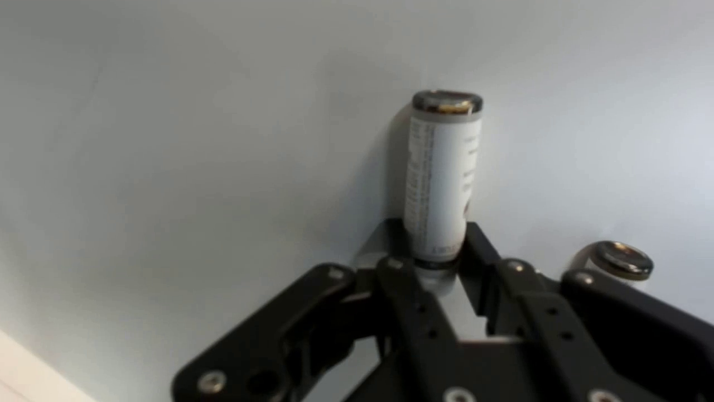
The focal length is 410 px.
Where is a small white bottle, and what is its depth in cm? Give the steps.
Location: (443, 178)
Endpoints: (407, 174), (473, 179)
Apparent span = sqrt((473 - 407)^2 + (179 - 174)^2) = 66 px
Actual span ≈ 2.4 cm
Depth = focal length * actual span / apparent span = 410 * 2.4 / 66 = 14.9 cm
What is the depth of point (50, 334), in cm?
17.7
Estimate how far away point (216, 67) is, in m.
0.138
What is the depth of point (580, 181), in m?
0.176
